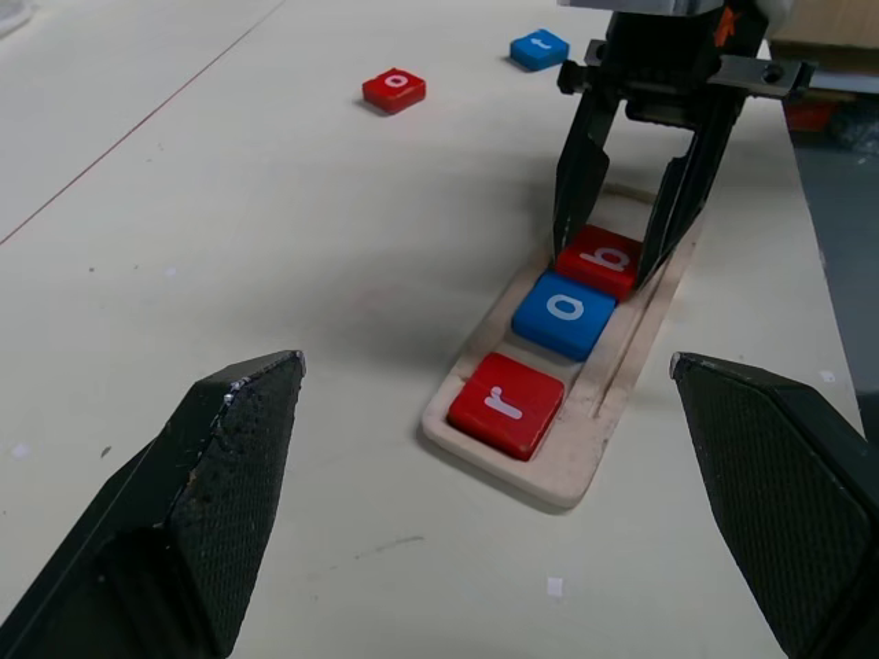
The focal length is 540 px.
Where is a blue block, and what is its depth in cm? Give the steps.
Pixel: (563, 315)
Opposite edges: (525, 299), (601, 332)
Size in the image = √((601 - 525)² + (332 - 299)²) = 83 px
Actual size ≈ 3.3 cm
Distance = focal length · actual size / size in the image = 540 · 3.3 / 83 = 21.5 cm
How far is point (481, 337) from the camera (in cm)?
22.3
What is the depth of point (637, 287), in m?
0.229
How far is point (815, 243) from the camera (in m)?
0.264
